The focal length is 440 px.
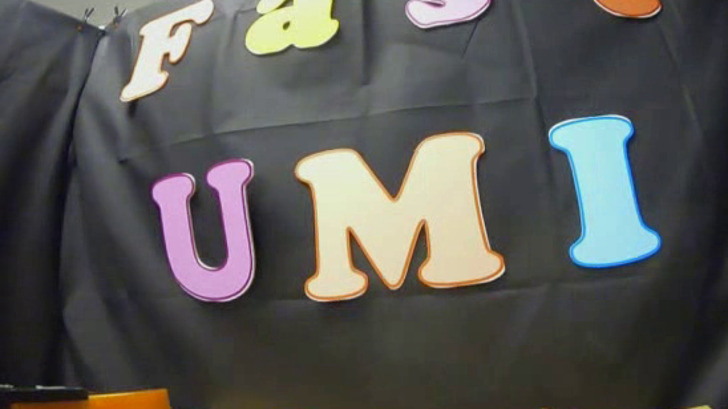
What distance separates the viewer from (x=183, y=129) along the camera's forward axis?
1.006 meters

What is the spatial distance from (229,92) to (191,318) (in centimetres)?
61.5

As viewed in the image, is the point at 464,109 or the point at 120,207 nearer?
the point at 464,109

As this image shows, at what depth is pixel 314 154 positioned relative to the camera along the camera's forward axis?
870mm

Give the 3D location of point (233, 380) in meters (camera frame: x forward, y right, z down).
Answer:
(0.841, -0.305, 0.432)

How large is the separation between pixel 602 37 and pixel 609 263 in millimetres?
555

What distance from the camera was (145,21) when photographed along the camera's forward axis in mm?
1286

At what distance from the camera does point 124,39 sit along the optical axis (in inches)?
50.59

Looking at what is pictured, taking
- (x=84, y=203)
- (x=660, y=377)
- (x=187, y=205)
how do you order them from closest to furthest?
(x=660, y=377) → (x=187, y=205) → (x=84, y=203)

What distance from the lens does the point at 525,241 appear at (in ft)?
2.298

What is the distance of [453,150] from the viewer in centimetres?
79.1

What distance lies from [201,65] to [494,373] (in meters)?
1.123

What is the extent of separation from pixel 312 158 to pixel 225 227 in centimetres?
24.5

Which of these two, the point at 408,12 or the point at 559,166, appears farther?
the point at 408,12

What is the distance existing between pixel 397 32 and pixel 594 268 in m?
0.728

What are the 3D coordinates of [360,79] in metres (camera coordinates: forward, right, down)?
(0.914, -0.014, -0.318)

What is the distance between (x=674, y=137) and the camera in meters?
0.644

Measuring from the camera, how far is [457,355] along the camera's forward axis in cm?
70.3

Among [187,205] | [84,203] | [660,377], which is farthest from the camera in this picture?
[84,203]

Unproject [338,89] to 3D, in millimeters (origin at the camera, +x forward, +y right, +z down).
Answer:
(916, -63, -290)

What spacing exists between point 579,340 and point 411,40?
0.802m

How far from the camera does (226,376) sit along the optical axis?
0.846 m
